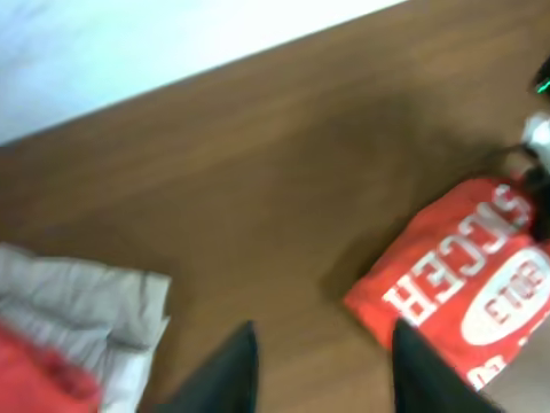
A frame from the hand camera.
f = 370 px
### The gripper needs to line up with the shirt near [476, 291]; what side-to-side move does that take?
162 millimeters right

